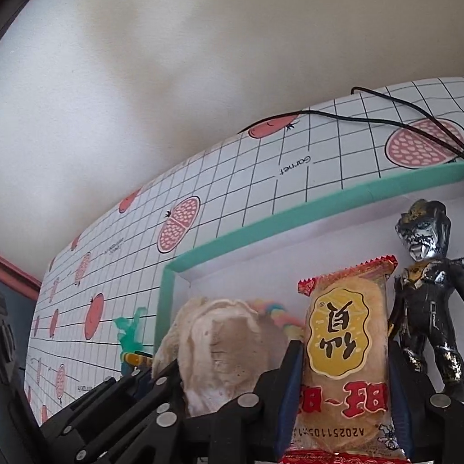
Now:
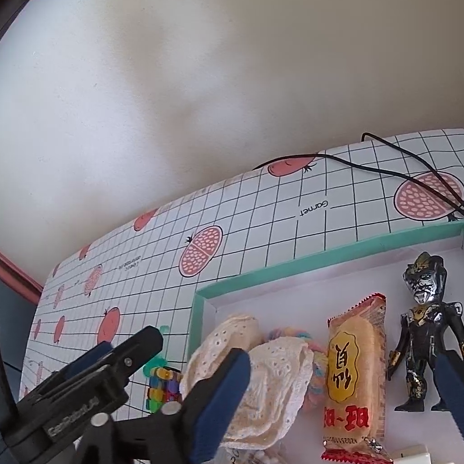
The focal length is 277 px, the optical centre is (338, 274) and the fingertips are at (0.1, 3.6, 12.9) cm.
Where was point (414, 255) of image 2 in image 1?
[409, 204]
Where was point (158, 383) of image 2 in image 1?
[128, 370]
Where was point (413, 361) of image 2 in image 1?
[409, 337]
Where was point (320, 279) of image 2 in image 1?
[300, 240]
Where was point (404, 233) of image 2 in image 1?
[396, 178]
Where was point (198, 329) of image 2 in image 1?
[167, 309]
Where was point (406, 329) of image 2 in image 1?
[400, 293]
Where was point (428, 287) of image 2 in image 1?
[426, 239]
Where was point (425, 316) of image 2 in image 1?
[423, 275]
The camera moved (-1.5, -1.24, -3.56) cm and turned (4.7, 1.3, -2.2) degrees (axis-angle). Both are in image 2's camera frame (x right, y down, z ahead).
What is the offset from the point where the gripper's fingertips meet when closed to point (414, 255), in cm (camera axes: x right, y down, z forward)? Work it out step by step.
Match in image 1: (409, 204)
Lens distortion: too large to triangulate
Estimated depth ≈ 20.0 cm
Right of the camera ≈ 5.7 cm
Down from the camera ≈ -1.4 cm
Offset = (right, down, depth) − fingertips = (5.7, -1.4, 20.0) − (0.1, 3.6, 12.9) = (5.6, -5.0, 7.1) cm
Is that point where the fingertips would close? no
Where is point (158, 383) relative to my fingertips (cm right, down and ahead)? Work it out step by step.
Match in image 1: (128, 370)
Lens distortion: too large to triangulate
Estimated depth ≈ 17.7 cm
Right of the camera ≈ -14.6 cm
Down from the camera ≈ 8.8 cm
Offset = (right, down, depth) − fingertips = (-14.6, 8.8, 17.7) − (0.1, 3.6, 12.9) = (-14.7, 5.2, 4.8) cm
Is that point where the fingertips would close? no
